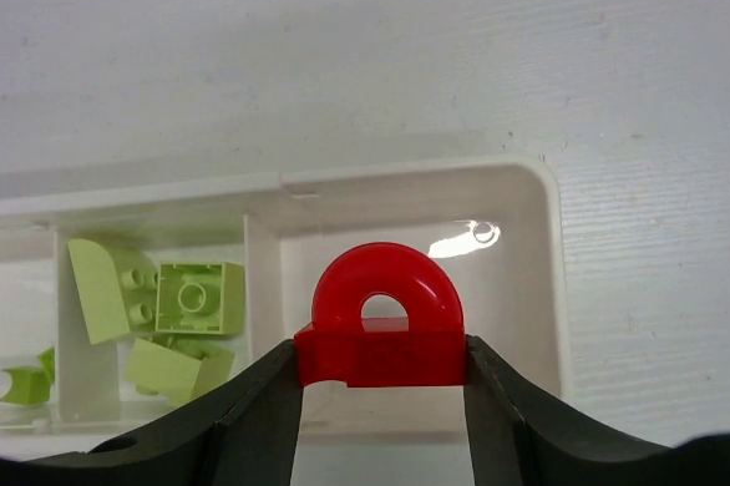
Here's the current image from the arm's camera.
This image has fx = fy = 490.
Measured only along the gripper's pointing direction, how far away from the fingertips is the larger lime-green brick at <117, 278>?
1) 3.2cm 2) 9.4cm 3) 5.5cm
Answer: 3
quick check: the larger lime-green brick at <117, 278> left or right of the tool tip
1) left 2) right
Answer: 1
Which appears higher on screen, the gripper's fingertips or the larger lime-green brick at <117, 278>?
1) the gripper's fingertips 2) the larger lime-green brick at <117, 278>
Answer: 2
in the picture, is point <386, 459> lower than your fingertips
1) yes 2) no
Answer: 1
